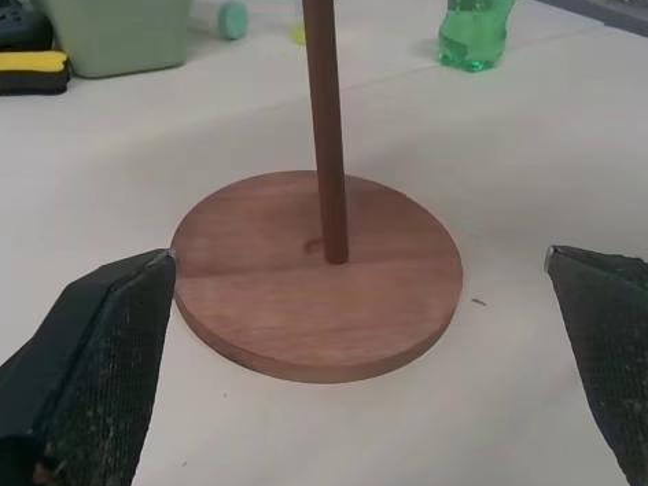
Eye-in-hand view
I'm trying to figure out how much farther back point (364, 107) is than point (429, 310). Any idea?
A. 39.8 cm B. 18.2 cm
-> B.
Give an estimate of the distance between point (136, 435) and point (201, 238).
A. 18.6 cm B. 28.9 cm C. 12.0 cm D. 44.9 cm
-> A.
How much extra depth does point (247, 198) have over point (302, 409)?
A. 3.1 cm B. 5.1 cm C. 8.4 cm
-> C.
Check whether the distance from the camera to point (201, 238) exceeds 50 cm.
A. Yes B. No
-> B.
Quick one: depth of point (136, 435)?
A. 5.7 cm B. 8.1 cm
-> B.
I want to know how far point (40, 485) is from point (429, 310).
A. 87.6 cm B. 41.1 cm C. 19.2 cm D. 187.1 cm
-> C.
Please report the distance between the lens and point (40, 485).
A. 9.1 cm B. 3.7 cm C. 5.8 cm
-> C.
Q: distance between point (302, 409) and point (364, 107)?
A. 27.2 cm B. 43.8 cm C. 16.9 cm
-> A.
